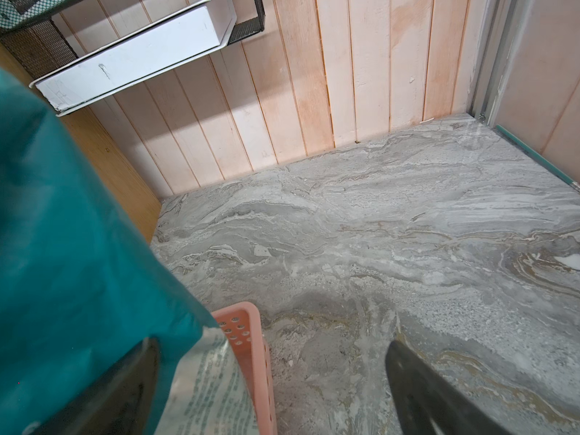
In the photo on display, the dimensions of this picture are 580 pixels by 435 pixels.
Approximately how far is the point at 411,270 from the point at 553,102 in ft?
1.051

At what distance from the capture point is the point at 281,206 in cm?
46.0

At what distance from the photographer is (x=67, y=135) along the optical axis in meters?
0.067

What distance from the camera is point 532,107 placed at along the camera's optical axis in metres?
0.410

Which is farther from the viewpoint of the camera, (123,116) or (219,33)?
(123,116)

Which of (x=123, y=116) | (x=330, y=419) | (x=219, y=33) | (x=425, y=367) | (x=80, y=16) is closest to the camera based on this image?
(x=425, y=367)

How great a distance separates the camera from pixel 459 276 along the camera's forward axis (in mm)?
299

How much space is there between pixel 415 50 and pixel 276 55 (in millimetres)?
244

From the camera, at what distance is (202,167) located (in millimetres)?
547

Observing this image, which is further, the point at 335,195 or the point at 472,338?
the point at 335,195

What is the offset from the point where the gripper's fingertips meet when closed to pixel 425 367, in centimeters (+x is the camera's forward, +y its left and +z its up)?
(-1.3, -5.0, 0.5)

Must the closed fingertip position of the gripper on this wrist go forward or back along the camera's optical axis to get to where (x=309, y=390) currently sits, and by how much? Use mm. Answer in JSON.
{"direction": "forward", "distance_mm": 160}

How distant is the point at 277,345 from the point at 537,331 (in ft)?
0.835

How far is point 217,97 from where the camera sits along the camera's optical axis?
0.459m

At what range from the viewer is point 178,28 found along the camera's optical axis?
0.268 metres

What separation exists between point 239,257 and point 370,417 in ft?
0.843

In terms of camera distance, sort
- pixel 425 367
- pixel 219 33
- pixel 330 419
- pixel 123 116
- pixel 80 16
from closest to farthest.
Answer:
pixel 425 367, pixel 330 419, pixel 219 33, pixel 80 16, pixel 123 116

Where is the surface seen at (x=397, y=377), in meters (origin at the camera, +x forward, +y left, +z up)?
(0.095, -0.040, -0.056)

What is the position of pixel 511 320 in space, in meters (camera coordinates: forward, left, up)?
(0.259, -0.217, -0.094)

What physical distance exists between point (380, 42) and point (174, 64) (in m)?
0.347

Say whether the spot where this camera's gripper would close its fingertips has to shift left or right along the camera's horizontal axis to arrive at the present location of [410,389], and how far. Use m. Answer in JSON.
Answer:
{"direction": "right", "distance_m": 0.048}

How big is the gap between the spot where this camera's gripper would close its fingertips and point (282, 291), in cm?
24.9

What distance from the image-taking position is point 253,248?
40.7 centimetres

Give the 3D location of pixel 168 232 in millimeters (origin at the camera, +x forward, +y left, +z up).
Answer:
(497, 259, -29)

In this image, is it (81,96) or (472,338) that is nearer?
(472,338)

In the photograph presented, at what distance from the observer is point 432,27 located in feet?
1.392

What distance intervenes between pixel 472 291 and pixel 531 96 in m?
0.328
